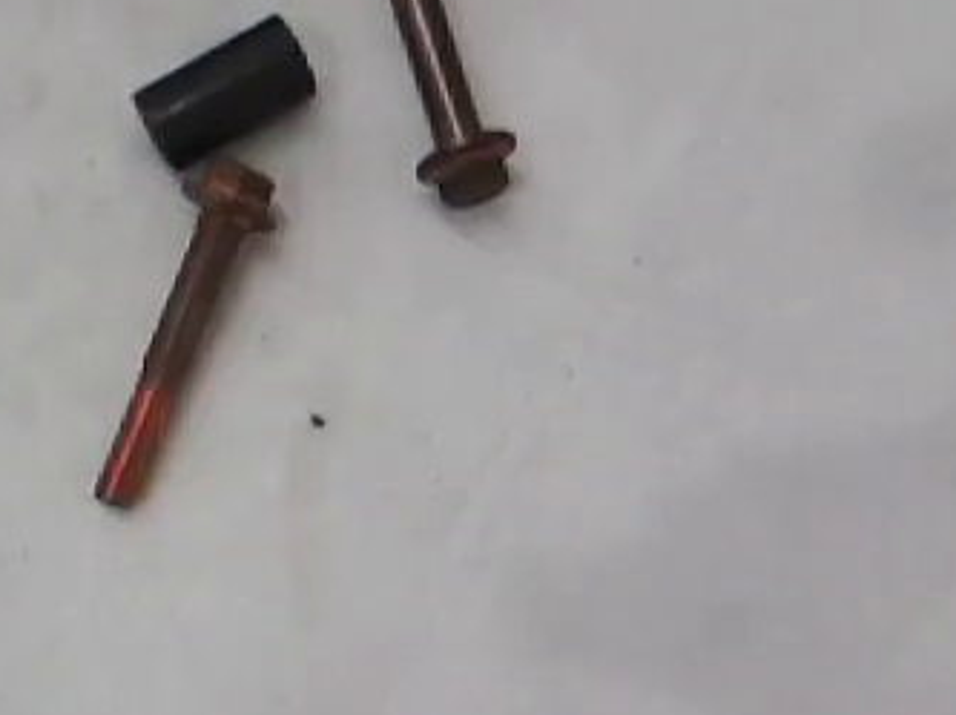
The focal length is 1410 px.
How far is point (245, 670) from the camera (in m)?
0.291
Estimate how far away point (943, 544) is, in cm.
28.6
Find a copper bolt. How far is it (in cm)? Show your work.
Pixel: (233, 193)
Endpoints: (94, 492), (252, 170)
Span in the image = √((252 - 94)² + (492 - 170)²) = 359 px
Real span ≈ 7.1 cm
Distance from the camera = focal length × real span / span in the image = 1410 × 7.1 / 359 = 27.9 cm
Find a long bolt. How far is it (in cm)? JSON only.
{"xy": [469, 165], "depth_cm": 27.3}
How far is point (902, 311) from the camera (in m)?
0.286
